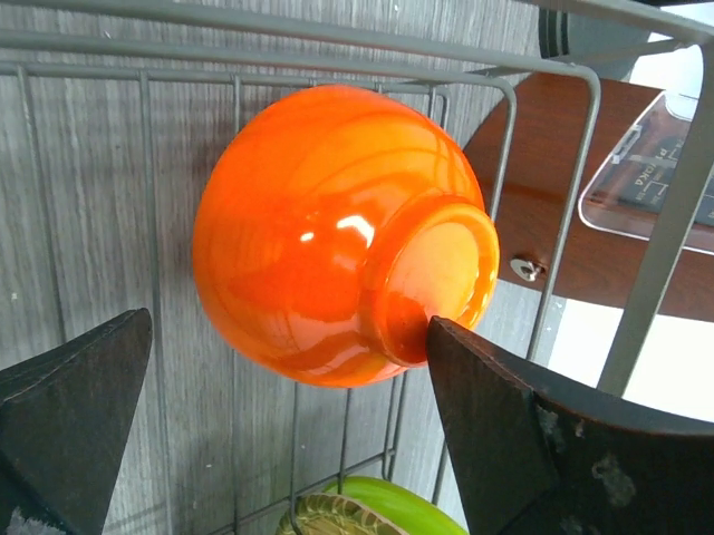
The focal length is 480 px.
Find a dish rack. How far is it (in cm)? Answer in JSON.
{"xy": [387, 77], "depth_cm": 21.4}
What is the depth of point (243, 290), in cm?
13.8
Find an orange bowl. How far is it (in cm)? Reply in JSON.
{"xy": [345, 240], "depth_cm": 12.8}
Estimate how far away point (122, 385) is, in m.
0.128
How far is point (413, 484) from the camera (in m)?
0.347
